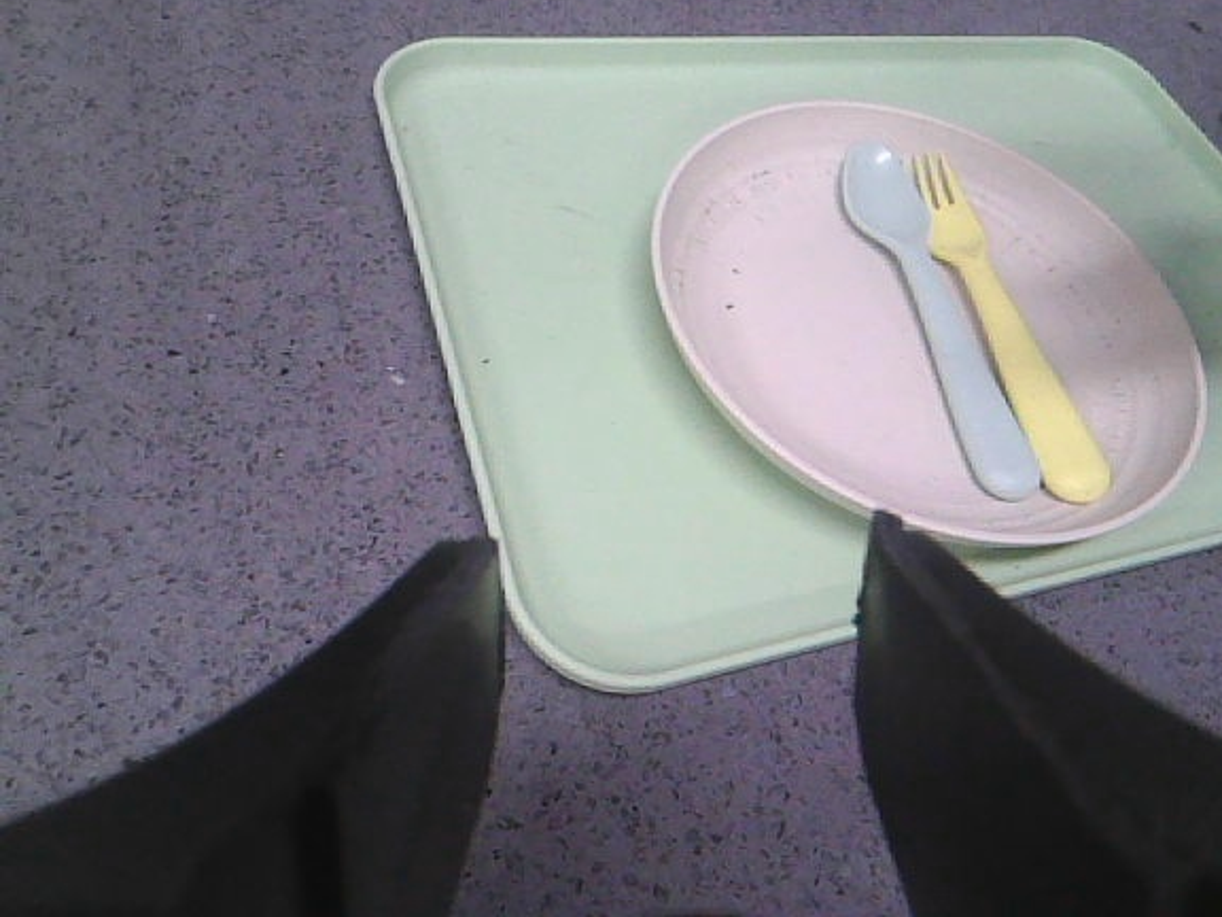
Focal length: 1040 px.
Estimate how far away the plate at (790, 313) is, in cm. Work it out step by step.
Physical span ≈ 19.6 cm
Opposite edges: (661, 194), (1191, 459)
Span in the image = sqrt((1191 - 661)^2 + (459 - 194)^2) = 593 px
Distance = focal length * physical span / span in the image = 1040 * 19.6 / 593 = 34.4 cm
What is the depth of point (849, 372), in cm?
36.0
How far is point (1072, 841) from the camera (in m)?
0.070
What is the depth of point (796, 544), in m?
0.316
